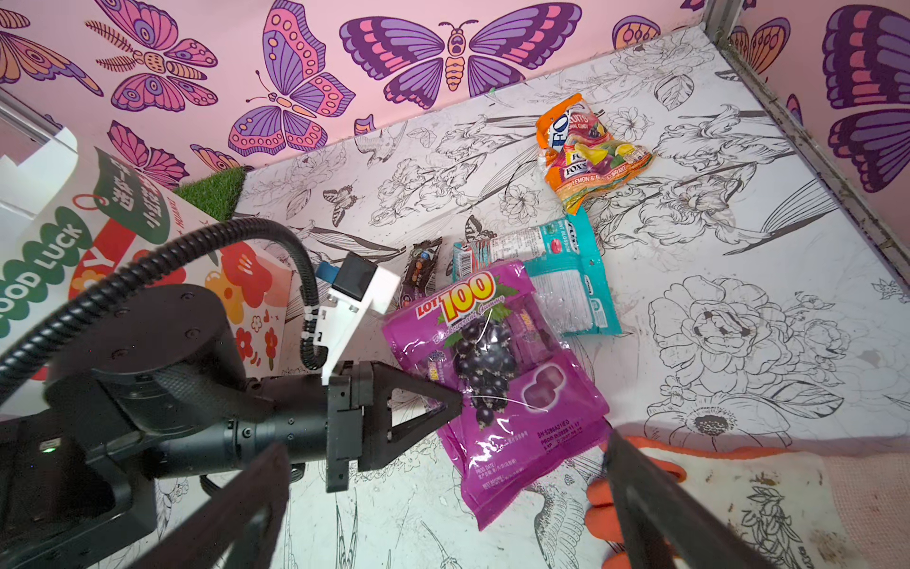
Please say distance from gripper finger tip until the brown bar wrapper.
[A] 49.3 centimetres
[B] 30.3 centimetres
Answer: B
Is the orange glossy packet located at 591,151 less than 94 centimetres from the gripper's fingertips?
[A] Yes
[B] No
Answer: A
how far left or right do the fingers have to go to be in line with the teal flat plastic packet located at 567,280
[A] 12.1 centimetres left
[B] 12.1 centimetres right
Answer: B
If the hand keeps moving straight where it points, how far until the fingertips are level with the flat orange glove?
[A] 2.9 centimetres
[B] 12.7 centimetres
[C] 4.7 centimetres
[D] 7.7 centimetres
Answer: D
Does the flat orange glove lie left or right of the jaws?
[A] right
[B] left
Answer: A
right of the claw: the purple glossy plastic grape-gummy bag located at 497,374?
[A] Yes
[B] No
Answer: A
I'd like to know the vertical offset, gripper frame, from my fingers' line to the flat orange glove.
[A] 13.8 centimetres down
[B] 13.8 centimetres up
Answer: A
